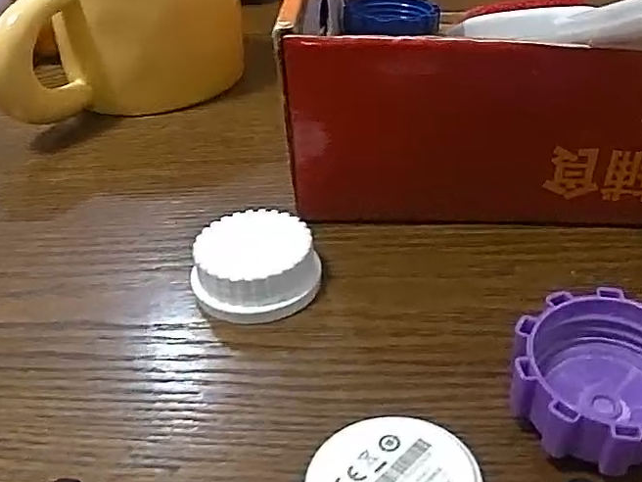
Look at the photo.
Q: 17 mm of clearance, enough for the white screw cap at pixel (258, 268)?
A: No
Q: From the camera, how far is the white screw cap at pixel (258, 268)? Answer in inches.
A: Looks like 8.5 in.
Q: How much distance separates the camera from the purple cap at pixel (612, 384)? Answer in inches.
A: The purple cap at pixel (612, 384) sits about 7.1 in away.
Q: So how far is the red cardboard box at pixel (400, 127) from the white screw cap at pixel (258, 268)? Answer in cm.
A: Roughly 6.5 cm in a straight line.
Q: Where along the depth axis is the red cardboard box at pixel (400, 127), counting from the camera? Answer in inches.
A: About 9.0 in from the camera.
